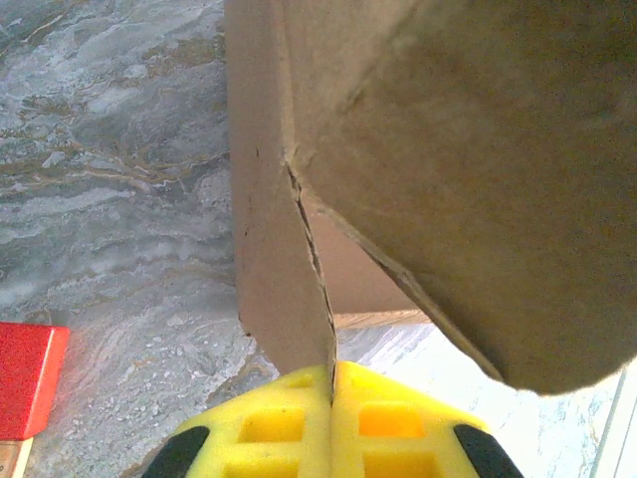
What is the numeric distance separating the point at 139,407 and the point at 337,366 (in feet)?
0.73

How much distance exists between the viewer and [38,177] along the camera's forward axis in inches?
10.53

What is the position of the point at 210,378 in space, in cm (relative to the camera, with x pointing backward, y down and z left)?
(-26.8, 9.6, 7.8)

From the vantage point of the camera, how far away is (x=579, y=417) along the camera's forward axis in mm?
347

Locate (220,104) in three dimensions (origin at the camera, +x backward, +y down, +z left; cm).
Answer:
(-32.2, -11.2, 8.5)

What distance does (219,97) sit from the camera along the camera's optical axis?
1.060ft

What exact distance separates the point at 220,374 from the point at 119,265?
103 millimetres

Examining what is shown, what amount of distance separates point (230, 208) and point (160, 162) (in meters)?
0.06

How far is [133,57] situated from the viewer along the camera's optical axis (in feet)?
1.02

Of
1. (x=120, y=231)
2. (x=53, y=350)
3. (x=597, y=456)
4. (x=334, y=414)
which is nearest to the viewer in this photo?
(x=334, y=414)

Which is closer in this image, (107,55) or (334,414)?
(334,414)

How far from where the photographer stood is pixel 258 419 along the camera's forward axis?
0.07 metres

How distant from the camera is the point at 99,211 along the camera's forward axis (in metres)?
0.27

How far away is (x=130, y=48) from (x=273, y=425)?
0.34m

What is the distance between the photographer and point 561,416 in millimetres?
342

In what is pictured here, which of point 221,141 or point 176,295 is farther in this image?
point 221,141

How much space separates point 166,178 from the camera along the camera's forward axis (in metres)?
0.29
